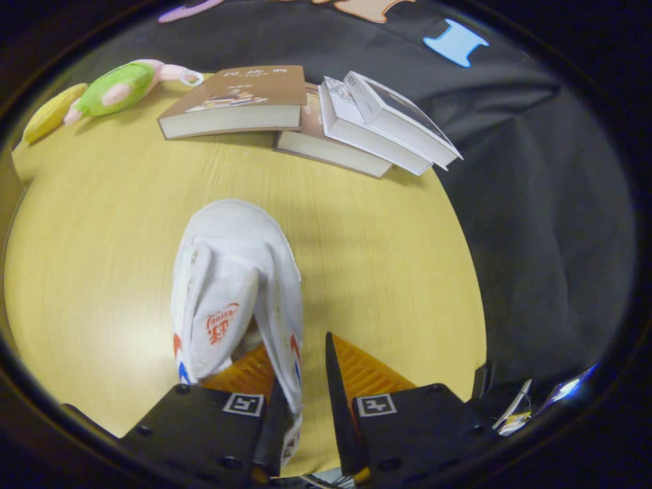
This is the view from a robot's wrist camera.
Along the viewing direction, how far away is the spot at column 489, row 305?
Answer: 58.0 centimeters
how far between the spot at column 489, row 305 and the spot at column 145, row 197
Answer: 89.1 centimeters
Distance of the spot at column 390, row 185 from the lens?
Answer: 31.9 centimeters
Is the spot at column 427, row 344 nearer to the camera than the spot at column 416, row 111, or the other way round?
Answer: the spot at column 427, row 344
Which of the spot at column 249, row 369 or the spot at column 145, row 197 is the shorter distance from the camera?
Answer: the spot at column 249, row 369
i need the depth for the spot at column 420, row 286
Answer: 26.2 centimeters
